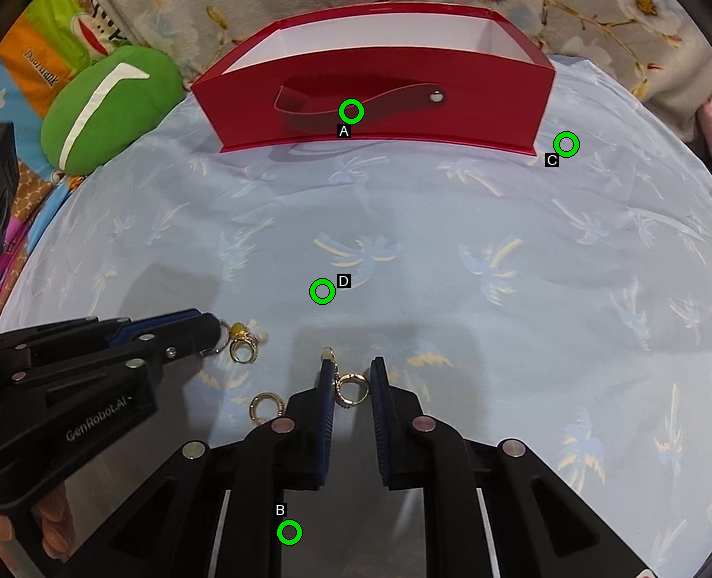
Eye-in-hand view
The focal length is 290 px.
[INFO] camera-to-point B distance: 9.2 cm.
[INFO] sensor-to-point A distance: 19.3 cm.
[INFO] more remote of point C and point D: Point C.
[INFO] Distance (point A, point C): 23.3 cm.
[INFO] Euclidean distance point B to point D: 12.4 cm.
